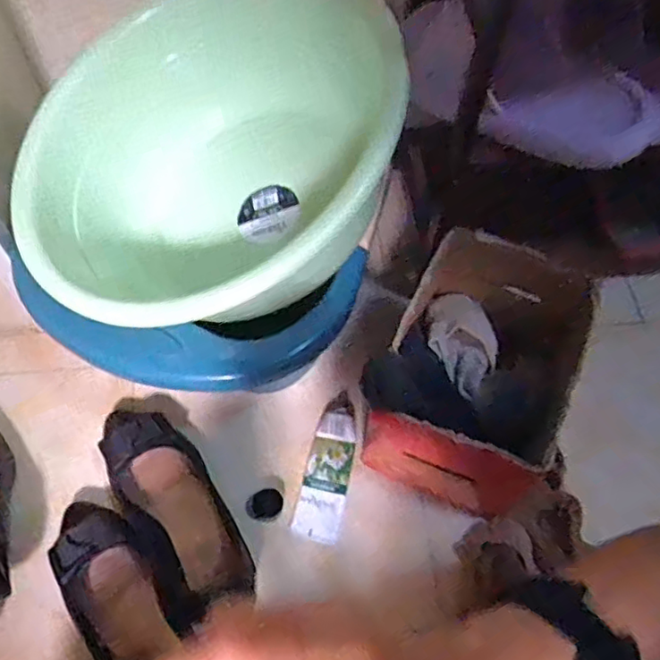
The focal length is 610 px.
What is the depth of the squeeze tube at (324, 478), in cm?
62.8
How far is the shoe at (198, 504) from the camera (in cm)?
59.4
